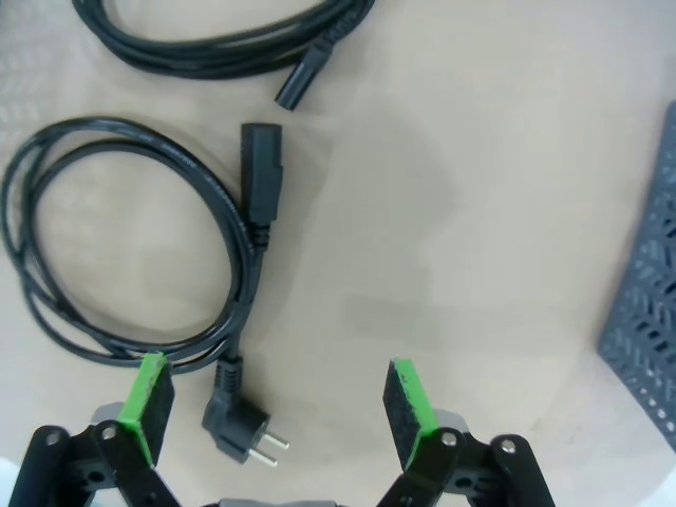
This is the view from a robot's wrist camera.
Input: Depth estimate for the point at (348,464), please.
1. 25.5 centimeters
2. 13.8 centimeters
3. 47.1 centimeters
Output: 1
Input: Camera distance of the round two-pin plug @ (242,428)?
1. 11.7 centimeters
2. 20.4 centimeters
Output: 2
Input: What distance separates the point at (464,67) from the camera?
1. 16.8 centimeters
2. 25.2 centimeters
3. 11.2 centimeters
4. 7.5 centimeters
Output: 1
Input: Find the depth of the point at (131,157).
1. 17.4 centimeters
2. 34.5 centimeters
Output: 1
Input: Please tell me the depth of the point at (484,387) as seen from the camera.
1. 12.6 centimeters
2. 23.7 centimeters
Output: 2
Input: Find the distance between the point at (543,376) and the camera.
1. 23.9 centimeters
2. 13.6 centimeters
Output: 1
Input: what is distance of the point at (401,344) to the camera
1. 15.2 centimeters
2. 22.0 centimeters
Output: 2
